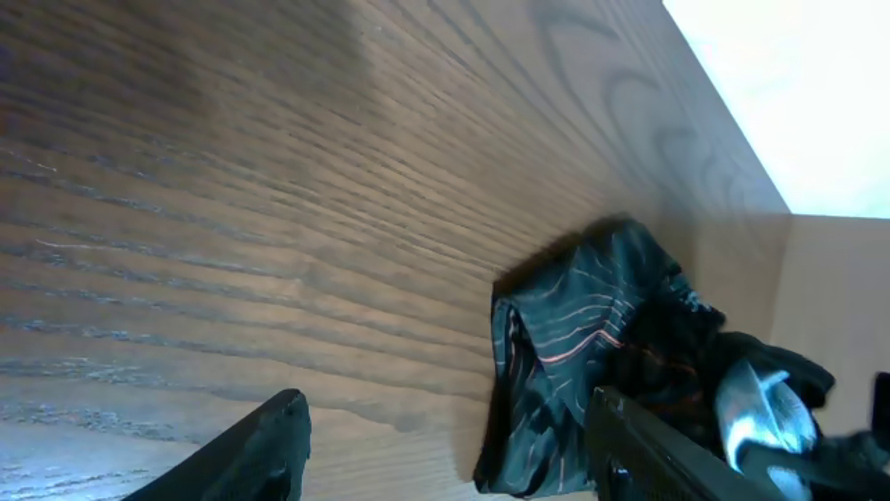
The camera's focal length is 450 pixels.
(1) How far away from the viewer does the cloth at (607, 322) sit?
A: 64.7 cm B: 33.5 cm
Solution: B
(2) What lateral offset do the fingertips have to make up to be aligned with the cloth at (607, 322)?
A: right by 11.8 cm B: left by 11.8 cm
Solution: A
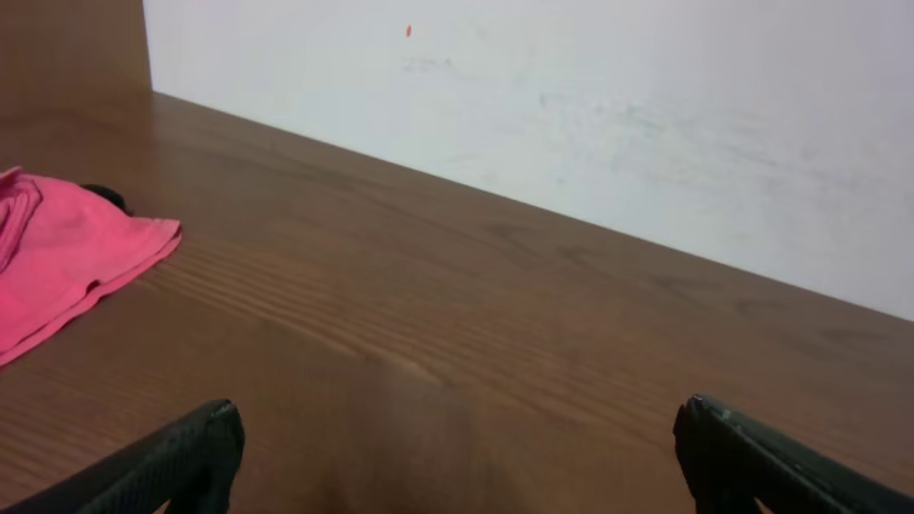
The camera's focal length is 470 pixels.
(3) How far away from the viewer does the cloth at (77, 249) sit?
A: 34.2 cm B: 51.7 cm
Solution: A
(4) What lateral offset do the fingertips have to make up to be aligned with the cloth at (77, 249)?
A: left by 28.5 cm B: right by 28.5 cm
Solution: A
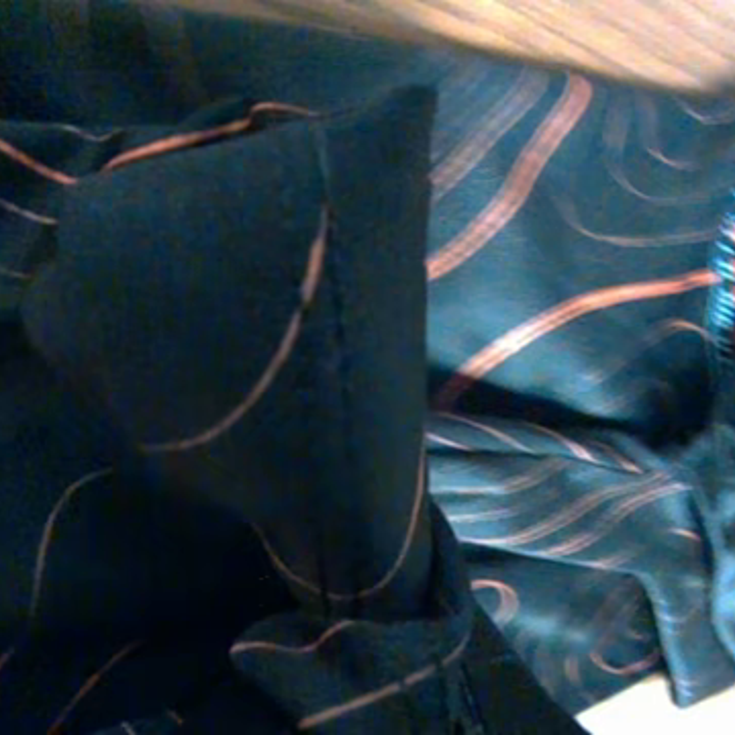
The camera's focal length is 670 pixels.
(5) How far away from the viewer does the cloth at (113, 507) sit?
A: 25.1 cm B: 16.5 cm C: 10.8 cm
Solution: C
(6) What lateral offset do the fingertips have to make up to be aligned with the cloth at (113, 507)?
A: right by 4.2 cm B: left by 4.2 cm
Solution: B
